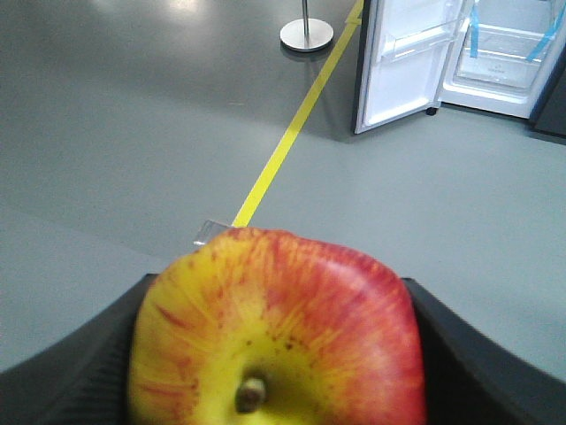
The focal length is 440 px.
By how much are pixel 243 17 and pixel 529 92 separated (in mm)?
1516

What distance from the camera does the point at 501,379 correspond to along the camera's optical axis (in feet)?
0.242

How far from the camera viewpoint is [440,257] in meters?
1.422

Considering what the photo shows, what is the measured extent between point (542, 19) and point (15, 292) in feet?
7.235

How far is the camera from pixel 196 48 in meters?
2.285

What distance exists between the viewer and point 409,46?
145.8 cm

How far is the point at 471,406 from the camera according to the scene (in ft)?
0.250

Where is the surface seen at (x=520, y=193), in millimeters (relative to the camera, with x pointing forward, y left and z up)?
(1567, -850, 18)

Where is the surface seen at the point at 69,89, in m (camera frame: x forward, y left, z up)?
(2.124, 1.026, 0.526)

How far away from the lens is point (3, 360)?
128.9 centimetres

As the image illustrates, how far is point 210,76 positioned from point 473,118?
3.972 ft

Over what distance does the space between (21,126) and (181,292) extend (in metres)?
2.211

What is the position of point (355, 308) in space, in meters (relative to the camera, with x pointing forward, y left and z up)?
(0.091, -0.015, -0.023)

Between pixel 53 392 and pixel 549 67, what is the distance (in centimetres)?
189.8

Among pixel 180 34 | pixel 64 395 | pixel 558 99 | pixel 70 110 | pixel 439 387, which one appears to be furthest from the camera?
pixel 180 34

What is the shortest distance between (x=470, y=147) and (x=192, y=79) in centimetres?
129.7

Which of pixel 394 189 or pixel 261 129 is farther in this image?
pixel 261 129

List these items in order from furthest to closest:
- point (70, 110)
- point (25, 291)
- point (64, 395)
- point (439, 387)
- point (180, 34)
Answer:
point (180, 34) → point (70, 110) → point (25, 291) → point (439, 387) → point (64, 395)

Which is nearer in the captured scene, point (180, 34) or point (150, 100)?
point (150, 100)

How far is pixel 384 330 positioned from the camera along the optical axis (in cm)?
9.1

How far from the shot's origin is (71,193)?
5.547 feet

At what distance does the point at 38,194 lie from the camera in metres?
1.696

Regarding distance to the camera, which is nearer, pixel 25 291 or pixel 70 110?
pixel 25 291
